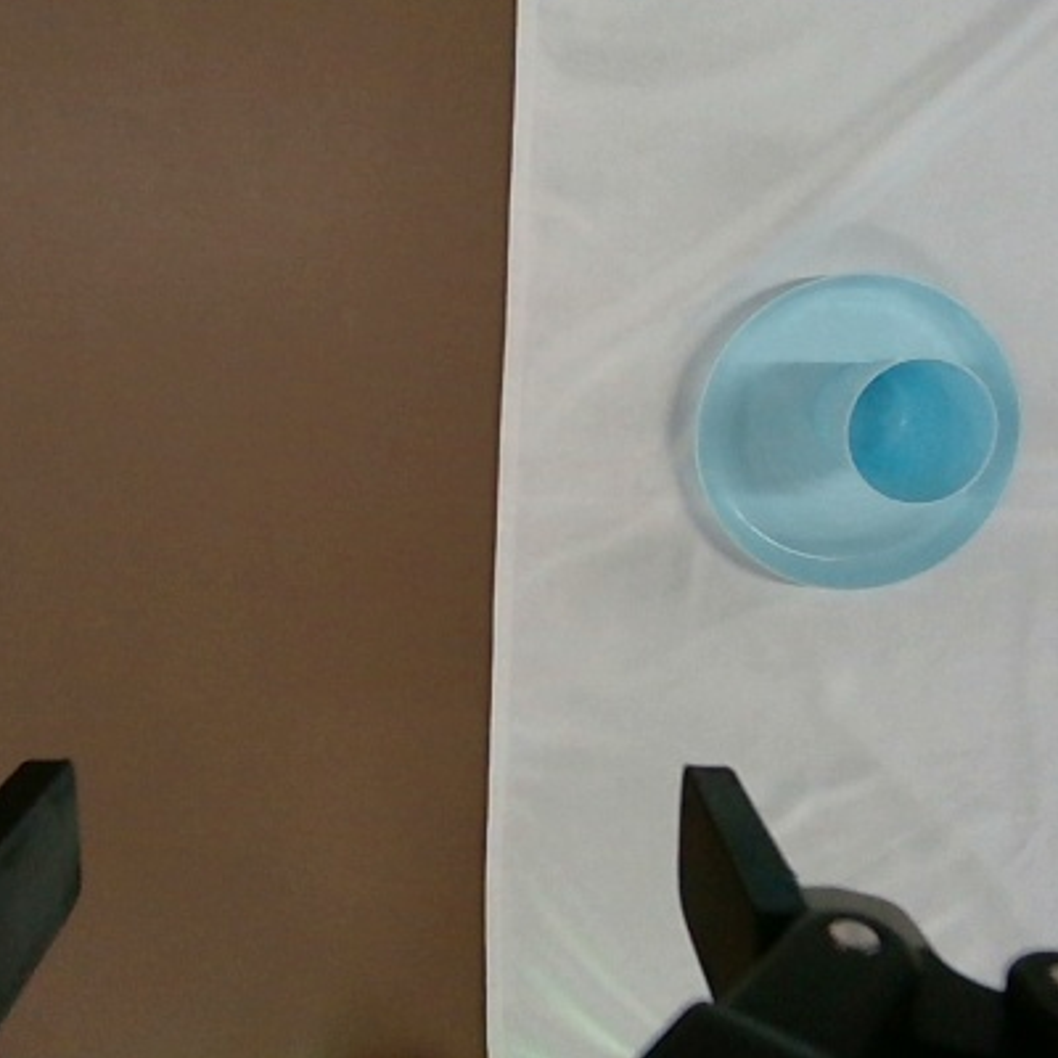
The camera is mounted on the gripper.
> Let's figure out how wide the plate is. Report lengths in inches. Roughly is fine.
Side to side, the width of the plate is about 8 inches.
> So how far away from us is the cup in this picture? Report lengths in inches. Roughly is fine.
From the lens, the cup is about 23 inches away.
